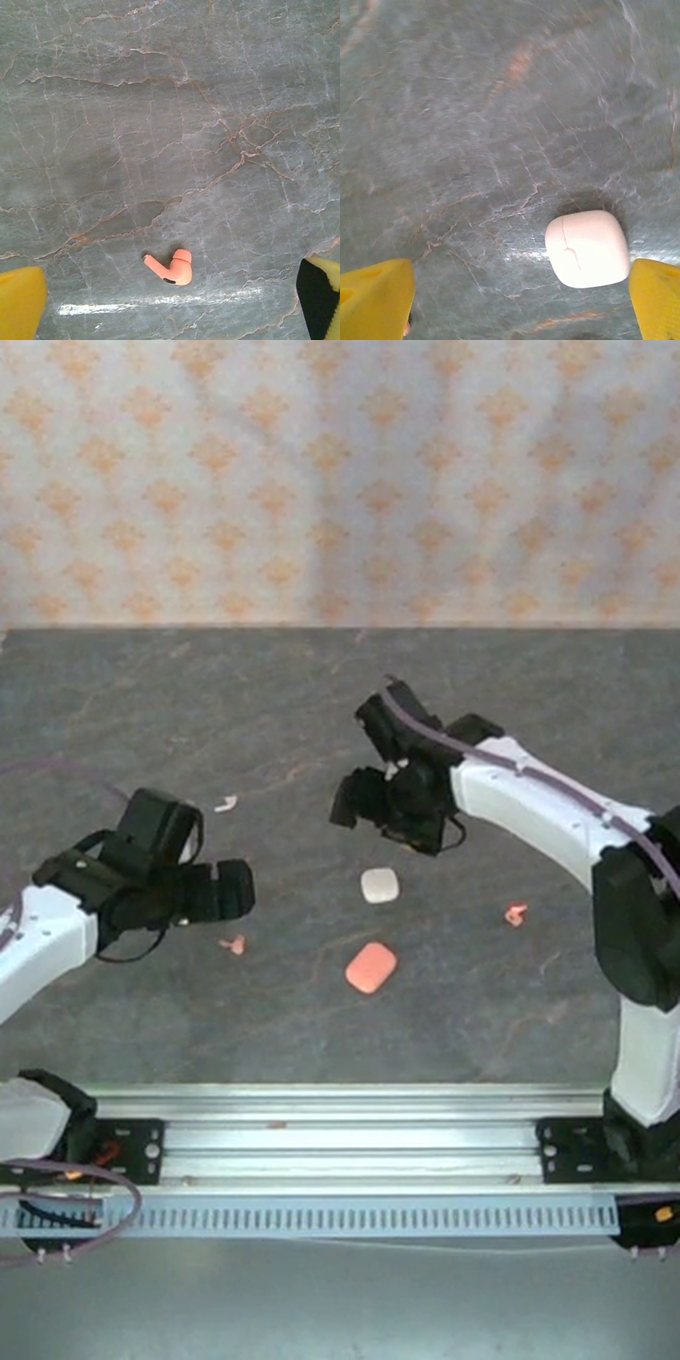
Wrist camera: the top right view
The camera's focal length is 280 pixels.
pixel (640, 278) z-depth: 8 cm
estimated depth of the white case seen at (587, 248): 15 cm
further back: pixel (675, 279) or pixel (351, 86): pixel (351, 86)
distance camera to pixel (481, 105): 18 cm
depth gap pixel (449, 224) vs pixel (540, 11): 6 cm
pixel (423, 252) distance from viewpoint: 23 cm
